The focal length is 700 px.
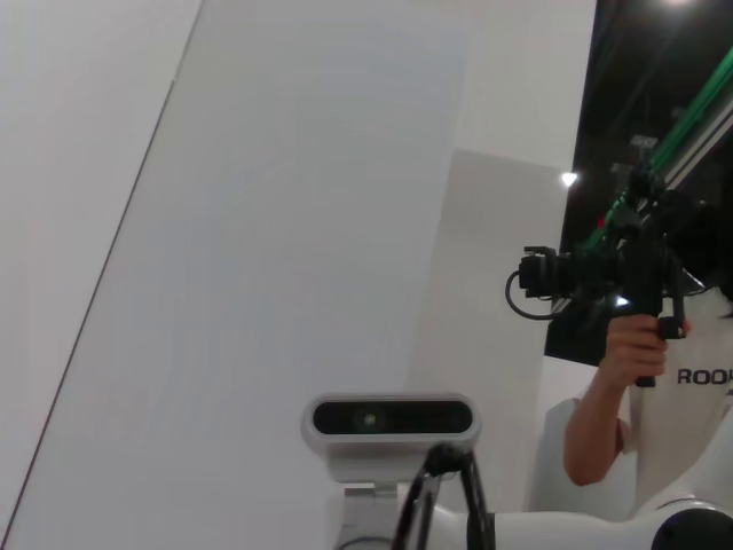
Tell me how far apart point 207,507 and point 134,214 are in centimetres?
34.7

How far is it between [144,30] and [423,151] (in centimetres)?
36.4

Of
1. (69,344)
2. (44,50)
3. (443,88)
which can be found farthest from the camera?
(443,88)

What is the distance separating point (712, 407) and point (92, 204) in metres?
0.816

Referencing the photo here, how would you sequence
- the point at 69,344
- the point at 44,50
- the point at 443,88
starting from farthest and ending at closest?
the point at 443,88 → the point at 69,344 → the point at 44,50

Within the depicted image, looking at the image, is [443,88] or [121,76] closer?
[121,76]

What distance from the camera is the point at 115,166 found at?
0.790 m

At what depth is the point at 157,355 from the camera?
0.782m

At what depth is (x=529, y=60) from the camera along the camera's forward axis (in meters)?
2.156

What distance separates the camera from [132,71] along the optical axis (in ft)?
2.592

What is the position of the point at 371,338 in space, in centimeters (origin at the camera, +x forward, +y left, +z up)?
(81.9, -1.5, -7.2)

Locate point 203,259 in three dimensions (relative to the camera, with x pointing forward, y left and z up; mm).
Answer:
(825, 184, 22)

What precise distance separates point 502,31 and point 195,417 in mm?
1796

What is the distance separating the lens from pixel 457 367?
1.806 metres

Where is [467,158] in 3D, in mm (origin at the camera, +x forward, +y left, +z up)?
(2014, -314, 344)

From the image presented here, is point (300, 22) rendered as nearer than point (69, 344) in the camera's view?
No

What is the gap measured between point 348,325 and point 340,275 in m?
0.063

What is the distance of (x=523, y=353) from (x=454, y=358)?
18.6cm

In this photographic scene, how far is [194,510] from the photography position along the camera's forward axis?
732 mm

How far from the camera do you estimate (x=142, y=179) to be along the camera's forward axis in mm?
847

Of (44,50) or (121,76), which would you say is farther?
(121,76)

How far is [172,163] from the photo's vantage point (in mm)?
859

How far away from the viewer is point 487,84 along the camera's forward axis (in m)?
2.107
